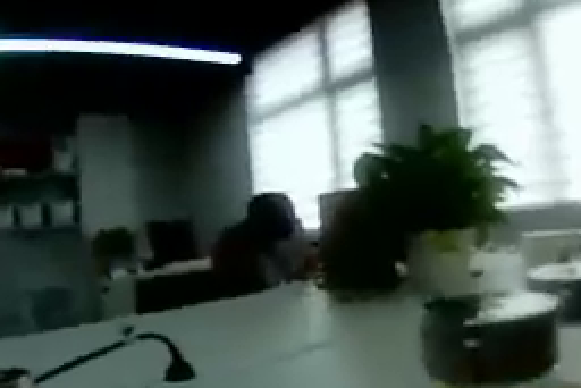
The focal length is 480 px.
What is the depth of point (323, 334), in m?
0.710
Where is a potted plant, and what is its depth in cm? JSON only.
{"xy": [439, 187], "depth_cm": 100.8}
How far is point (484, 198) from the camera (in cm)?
101.4
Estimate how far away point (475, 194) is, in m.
1.005
